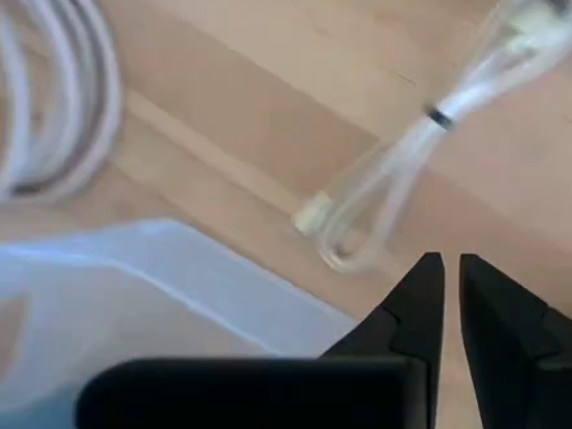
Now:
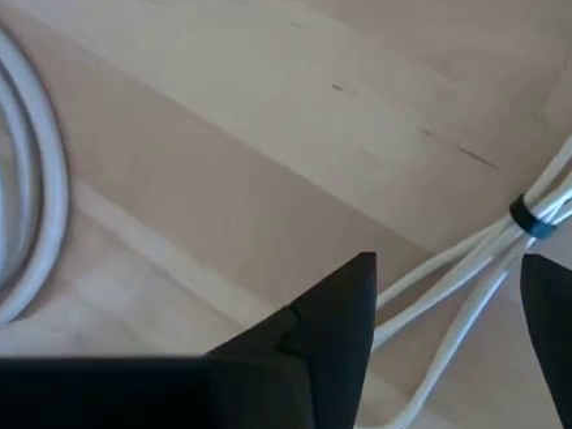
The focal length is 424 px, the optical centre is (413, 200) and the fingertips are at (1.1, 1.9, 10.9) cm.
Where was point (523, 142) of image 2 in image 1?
[434, 70]
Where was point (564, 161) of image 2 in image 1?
[456, 80]
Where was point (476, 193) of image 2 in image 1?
[408, 102]
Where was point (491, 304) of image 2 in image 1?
[418, 174]
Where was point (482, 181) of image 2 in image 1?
[412, 95]
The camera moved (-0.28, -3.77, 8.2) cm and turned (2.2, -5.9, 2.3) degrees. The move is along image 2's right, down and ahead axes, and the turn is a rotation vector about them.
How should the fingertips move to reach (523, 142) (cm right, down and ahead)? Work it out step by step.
In image 1: (434, 70)
Lens distortion: small
Without the rotation = (434, 70) rotated by (-2.2, 5.9, -2.3) degrees = (473, 85)
Parallax in y = 85 - 142 = -57 px
Pixels from centre = 85 - 200 = -115 px
Depth = (focal length * move down - pixels from centre * move ahead) / parallax = (424 * (-3.77) - (-115) * 8.2) / (-57) = (-1598.48 - (-943)) / (-57) = -655.48 / (-57) = 11.5 cm
Right of the camera = (x - centre x) * depth / focal length = (523 - 413) * 11.5 / 424 = 3.0 cm
Down from the camera = (y - centre y) * depth / focal length = (142 - 200) * 11.5 / 424 = -1.6 cm
Offset = (right, down, depth) - fingertips = (3.0, -1.6, 11.5) - (1.1, 1.9, 10.9) = (1.9, -3.5, 0.6) cm
Between the fingers? no
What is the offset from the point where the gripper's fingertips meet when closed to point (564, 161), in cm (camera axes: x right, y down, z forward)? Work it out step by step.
In image 1: (456, 80)
Lens distortion: small
Without the rotation = (456, 80) rotated by (-2.2, 5.9, -2.3) degrees = (495, 93)
Parallax in x = 495 - 564 = -69 px
Pixels from centre = 495 - 413 = 82 px
Depth = (focal length * move right - pixels from centre * move ahead) / parallax = (424 * (-0.28) - 82 * 8.2) / (-69) = (-118.72 - 672.4) / (-69) = -791.12 / (-69) = 11.5 cm
Right of the camera = (x - centre x) * depth / focal length = (564 - 413) * 11.5 / 424 = 4.1 cm
Down from the camera = (y - centre y) * depth / focal length = (161 - 200) * 11.5 / 424 = -1.1 cm
Offset = (right, down, depth) - fingertips = (4.1, -1.1, 11.5) - (1.1, 1.9, 10.9) = (3.0, -3.0, 0.6) cm
Between the fingers? no
